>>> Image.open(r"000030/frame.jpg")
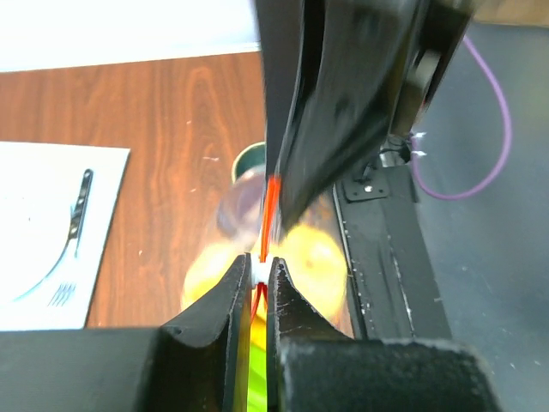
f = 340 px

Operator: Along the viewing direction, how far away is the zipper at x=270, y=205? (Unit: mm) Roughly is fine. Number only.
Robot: 151
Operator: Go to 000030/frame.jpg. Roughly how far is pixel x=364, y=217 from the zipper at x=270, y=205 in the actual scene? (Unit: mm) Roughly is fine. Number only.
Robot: 376
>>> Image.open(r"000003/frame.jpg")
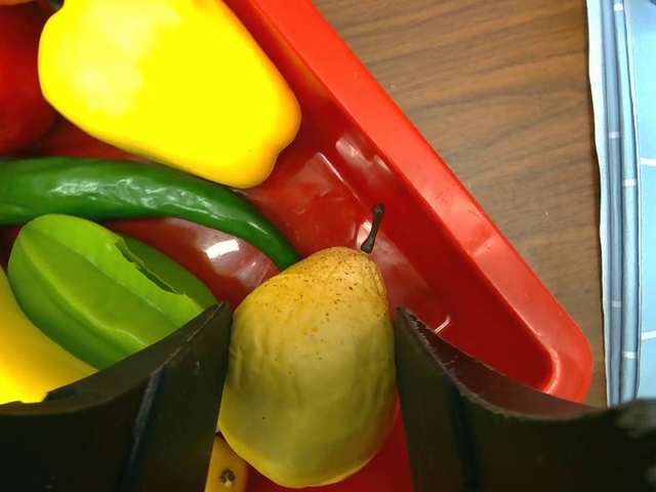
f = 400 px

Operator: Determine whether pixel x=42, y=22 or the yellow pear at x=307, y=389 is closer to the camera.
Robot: yellow pear at x=307, y=389
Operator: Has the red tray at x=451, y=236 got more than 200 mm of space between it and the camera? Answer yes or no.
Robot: no
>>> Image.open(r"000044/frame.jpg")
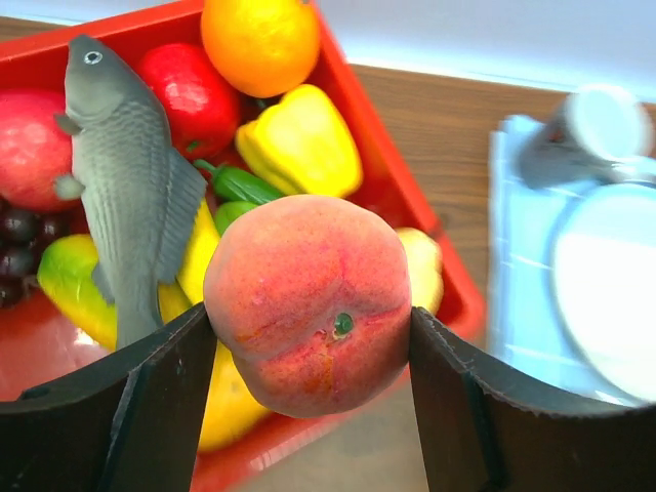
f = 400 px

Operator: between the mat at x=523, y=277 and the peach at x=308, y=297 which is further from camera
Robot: mat
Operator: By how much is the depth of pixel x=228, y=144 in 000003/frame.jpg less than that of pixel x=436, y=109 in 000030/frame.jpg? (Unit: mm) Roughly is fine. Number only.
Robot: 439
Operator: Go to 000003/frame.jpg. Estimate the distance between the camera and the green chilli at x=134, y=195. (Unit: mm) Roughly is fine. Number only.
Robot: 163
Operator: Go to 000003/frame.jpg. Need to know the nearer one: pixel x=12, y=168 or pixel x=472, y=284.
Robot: pixel x=472, y=284
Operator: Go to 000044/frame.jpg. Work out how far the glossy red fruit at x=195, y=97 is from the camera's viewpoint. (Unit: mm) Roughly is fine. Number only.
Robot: 259
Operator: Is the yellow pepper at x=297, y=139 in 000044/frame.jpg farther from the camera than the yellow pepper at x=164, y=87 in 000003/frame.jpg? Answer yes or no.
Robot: yes
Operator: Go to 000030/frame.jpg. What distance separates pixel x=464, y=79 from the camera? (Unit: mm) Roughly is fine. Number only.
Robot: 606
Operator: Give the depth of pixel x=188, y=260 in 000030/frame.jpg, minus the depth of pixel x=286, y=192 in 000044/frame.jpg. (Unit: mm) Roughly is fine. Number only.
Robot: 181
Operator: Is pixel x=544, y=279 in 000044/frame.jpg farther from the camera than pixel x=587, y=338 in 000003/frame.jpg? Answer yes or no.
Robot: yes
